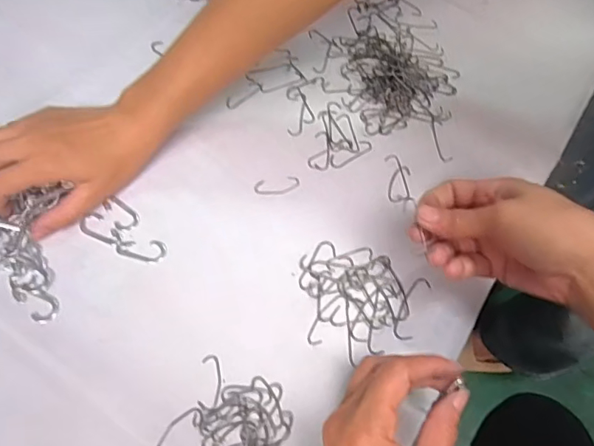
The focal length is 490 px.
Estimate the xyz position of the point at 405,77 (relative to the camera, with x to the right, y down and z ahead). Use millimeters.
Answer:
(100, -135, 456)

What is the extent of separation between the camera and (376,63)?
0.47 m

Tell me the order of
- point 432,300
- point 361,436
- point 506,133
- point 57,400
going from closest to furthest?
1. point 361,436
2. point 57,400
3. point 432,300
4. point 506,133

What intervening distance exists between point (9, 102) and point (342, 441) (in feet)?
1.29

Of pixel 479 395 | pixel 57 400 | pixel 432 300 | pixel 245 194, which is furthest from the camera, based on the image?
pixel 479 395

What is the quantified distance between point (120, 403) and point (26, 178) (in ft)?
0.56

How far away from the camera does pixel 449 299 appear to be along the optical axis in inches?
14.38

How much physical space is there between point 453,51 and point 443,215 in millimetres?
249

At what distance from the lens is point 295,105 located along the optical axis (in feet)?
1.47

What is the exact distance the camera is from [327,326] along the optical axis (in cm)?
35.7

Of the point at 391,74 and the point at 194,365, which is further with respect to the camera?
the point at 391,74

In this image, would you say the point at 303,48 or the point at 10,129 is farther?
the point at 303,48

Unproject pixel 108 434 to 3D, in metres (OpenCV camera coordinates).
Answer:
(-0.122, 0.137, 0.319)

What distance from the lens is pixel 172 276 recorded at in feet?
1.22

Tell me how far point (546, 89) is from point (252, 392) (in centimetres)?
38.7

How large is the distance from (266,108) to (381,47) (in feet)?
0.44

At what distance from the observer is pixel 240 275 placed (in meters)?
0.37

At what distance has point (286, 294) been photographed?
36.6 centimetres

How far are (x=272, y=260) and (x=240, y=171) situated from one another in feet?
0.28

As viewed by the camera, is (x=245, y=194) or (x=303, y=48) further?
(x=303, y=48)

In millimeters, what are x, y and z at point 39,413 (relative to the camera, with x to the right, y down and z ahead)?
(-168, 124, 323)

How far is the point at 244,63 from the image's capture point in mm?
355

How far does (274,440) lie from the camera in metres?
0.32
